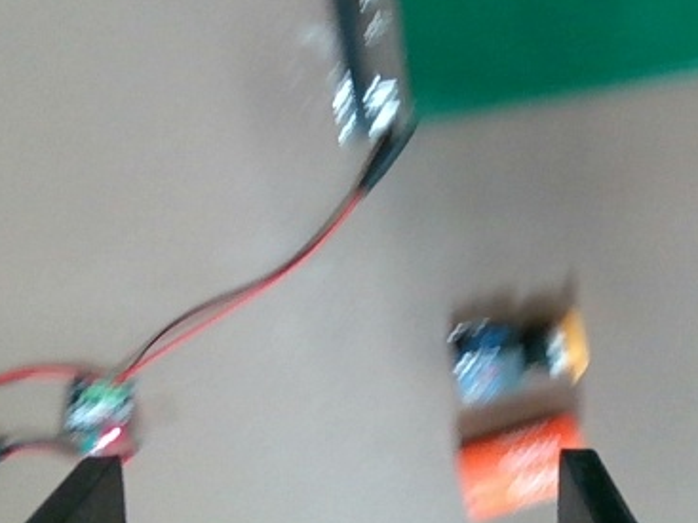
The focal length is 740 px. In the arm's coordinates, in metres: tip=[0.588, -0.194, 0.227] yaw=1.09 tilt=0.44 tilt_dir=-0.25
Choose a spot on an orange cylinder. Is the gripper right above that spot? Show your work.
Orange cylinder: pixel (520, 464)
Going straight down, the gripper lands at: (317, 88)
Error right in the image ~ 0.111 m
Error up in the image ~ -0.250 m
Image right, in the arm's axes = (cos(yaw), sin(yaw)) = (cos(1.09), sin(1.09)) = (0.462, 0.887)
Image up, in the arm's axes = (-sin(yaw), cos(yaw)) = (-0.887, 0.462)
Move = error right * image right + error up * image up = 0.111 * (0.462, 0.887) + (-0.250) * (-0.887, 0.462) = (0.273, -0.017) m
Goal = tip + move = (0.588, -0.194) + (0.273, -0.017) = (0.861, -0.211) m
Length of the move = sqrt(0.273**2 + (-0.017)**2) = 0.274 m
Lined up (within 0.02 m)? 0.274 >= 0.02, so no
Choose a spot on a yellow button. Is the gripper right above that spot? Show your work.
Yellow button: pixel (520, 350)
Going straight down, the gripper lands at: (317, 88)
Error right in the image ~ 0.108 m
Error up in the image ~ -0.161 m
Image right, in the arm's axes = (cos(yaw), sin(yaw)) = (cos(1.09), sin(1.09)) = (0.462, 0.887)
Image up, in the arm's axes = (-sin(yaw), cos(yaw)) = (-0.887, 0.462)
Move = error right * image right + error up * image up = 0.108 * (0.462, 0.887) + (-0.161) * (-0.887, 0.462) = (0.193, 0.021) m
Goal = tip + move = (0.588, -0.194) + (0.193, 0.021) = (0.781, -0.173) m
Length of the move = sqrt(0.193**2 + 0.021**2) = 0.194 m
Lined up (within 0.02 m)? 0.194 >= 0.02, so no
